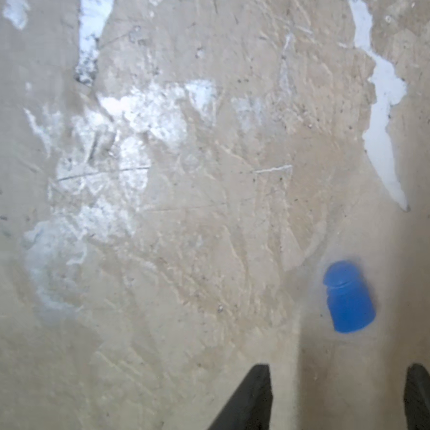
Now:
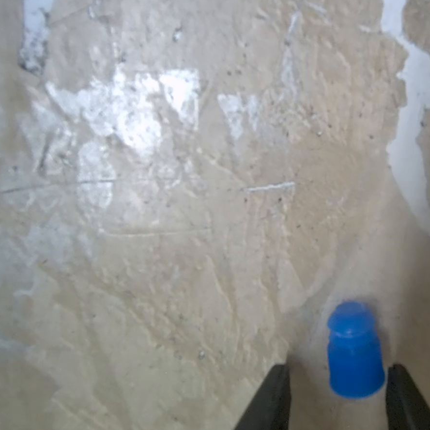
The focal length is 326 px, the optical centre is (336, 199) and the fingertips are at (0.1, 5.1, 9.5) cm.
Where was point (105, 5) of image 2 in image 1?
[143, 31]
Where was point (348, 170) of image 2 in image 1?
[333, 154]
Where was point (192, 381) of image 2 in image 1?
[213, 331]
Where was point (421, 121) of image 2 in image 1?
[388, 114]
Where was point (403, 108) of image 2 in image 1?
[373, 105]
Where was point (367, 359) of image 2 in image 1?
[354, 301]
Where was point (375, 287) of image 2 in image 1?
[358, 247]
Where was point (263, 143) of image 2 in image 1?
[266, 134]
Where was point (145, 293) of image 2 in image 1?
[174, 259]
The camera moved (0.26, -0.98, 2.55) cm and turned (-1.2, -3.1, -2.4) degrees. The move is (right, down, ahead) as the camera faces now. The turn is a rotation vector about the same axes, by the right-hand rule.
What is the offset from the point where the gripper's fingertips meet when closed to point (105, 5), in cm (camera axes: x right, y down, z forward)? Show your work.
Match in image 1: (143, 31)
Lens distortion: small
Without the rotation = (143, 31) rotated by (1.2, 3.1, 2.4) degrees = (171, 20)
Disparity in x = 171 − 105 = 66 px
Pixels from centre = 171 − 336 = -165 px
Depth = (focal length × move right − pixels from centre × move ahead) / disparity = (326 × 0.26 − (-165) × 2.55) / 66 = (84.76 − (-420.75)) / 66 = 505.51 / 66 = 7.7 cm
Right of the camera ≈ -5.4 cm
Down from the camera ≈ -4.3 cm
From the fingertips = (right, down, depth) − fingertips = (-5.4, -4.3, 7.7) − (0.1, 5.1, 9.5) = (-5.5, -9.4, -1.8) cm
Is that point where the fingertips would close? no
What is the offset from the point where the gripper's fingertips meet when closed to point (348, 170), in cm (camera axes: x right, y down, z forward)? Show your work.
Match in image 1: (333, 154)
Lens distortion: small, but non-square pixels can throw off triangulation
Estimated depth ≈ 9.2 cm
Right of the camera = (x − centre x) × depth / focal length = (348 − 336) × 9.2 / 326 = 0.3 cm
Down from the camera = (y − centre y) × depth / focal length = (170 − 199) × 9.2 / 326 = -0.8 cm
From the fingertips = (right, down, depth) − fingertips = (0.3, -0.8, 9.2) − (0.1, 5.1, 9.5) = (0.2, -5.9, -0.3) cm
Is that point where the fingertips would close? no
